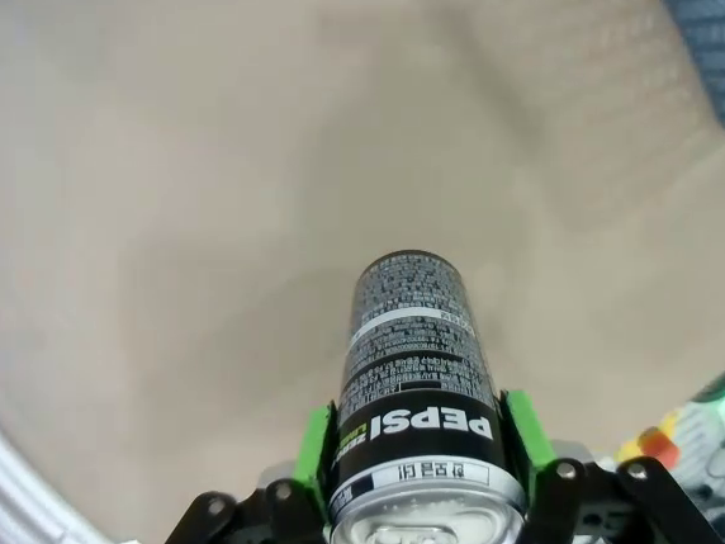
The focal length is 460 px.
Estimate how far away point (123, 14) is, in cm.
18.7
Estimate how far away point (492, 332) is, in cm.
28.6
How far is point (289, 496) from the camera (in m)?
0.100
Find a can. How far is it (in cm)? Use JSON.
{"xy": [427, 497], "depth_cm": 10.1}
